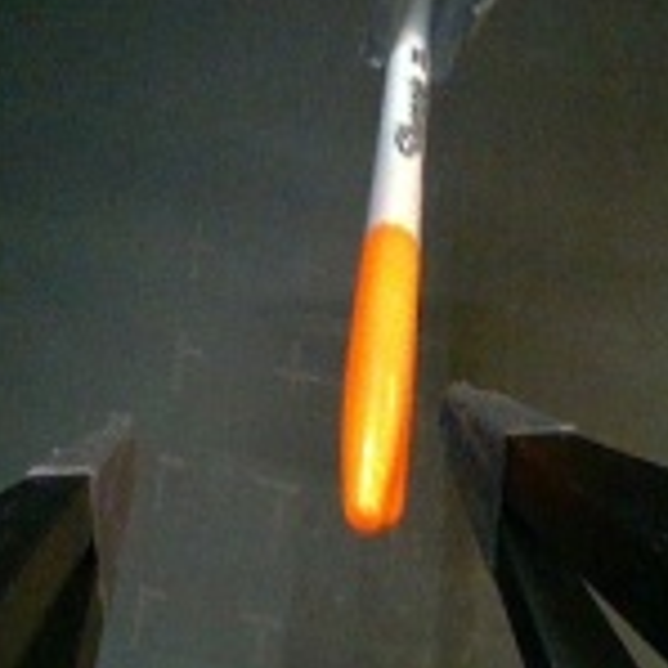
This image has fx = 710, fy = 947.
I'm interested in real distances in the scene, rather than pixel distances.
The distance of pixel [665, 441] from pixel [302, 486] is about 15 centimeters.
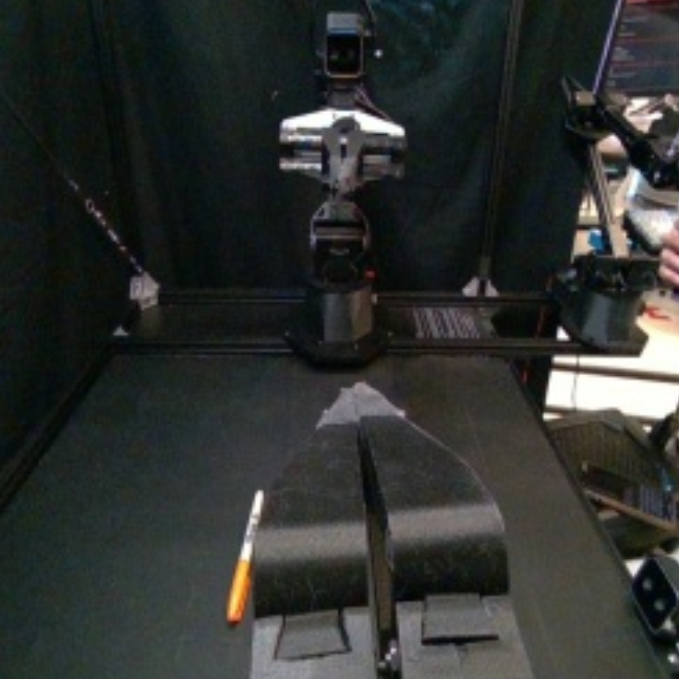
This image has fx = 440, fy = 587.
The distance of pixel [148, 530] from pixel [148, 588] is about 6 centimeters.
